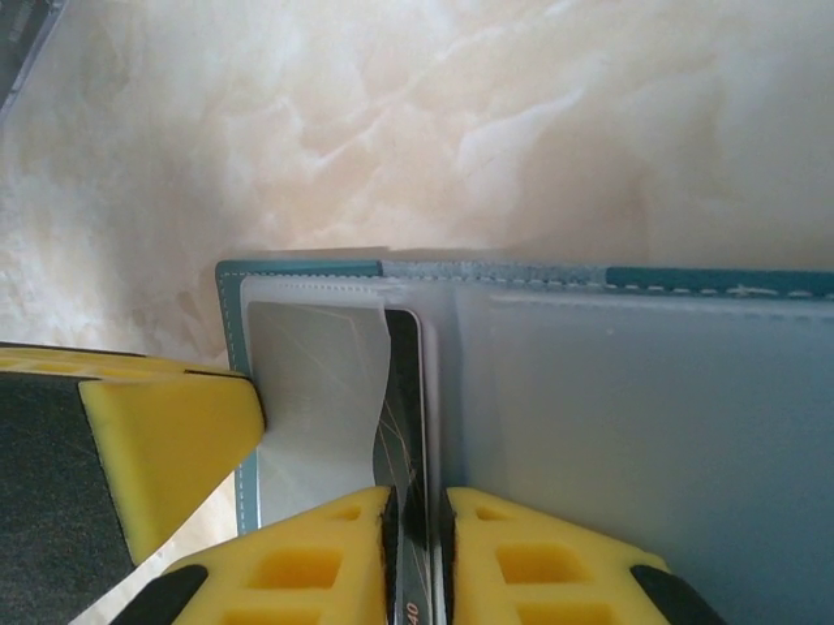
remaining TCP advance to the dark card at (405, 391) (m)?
0.007 m
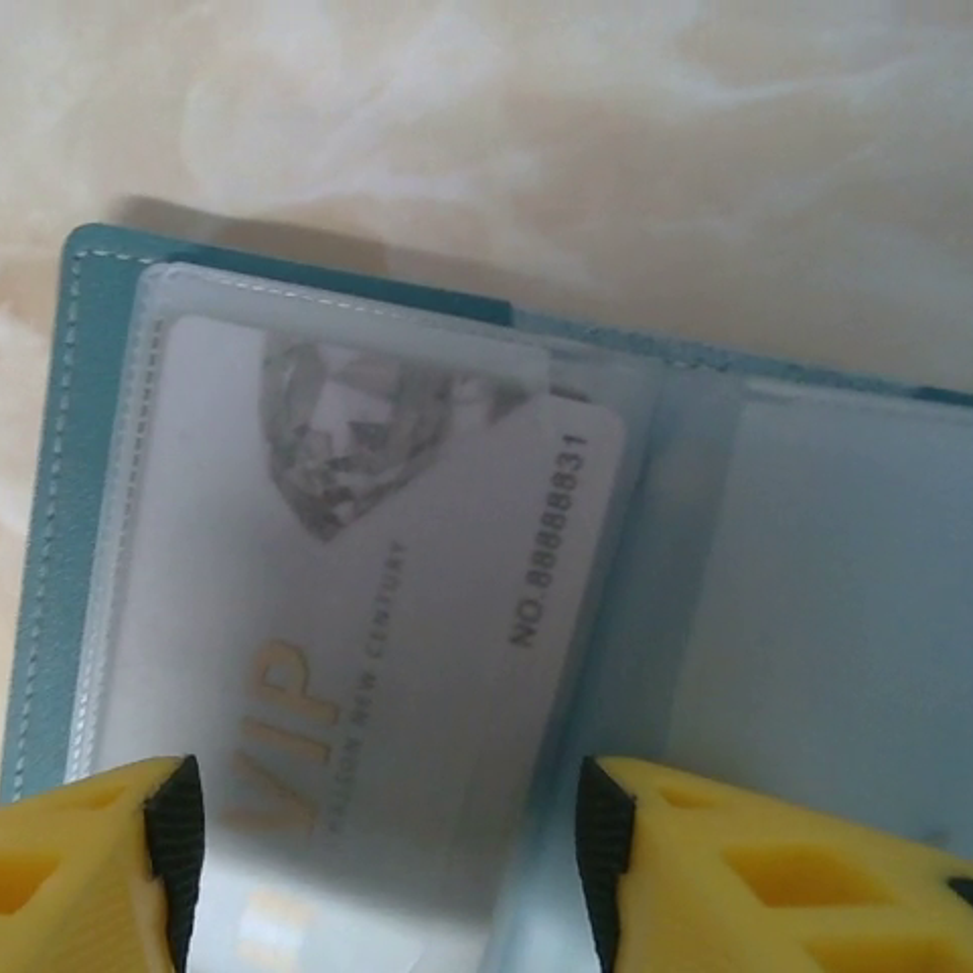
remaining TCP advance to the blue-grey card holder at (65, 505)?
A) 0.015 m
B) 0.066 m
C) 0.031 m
C) 0.031 m
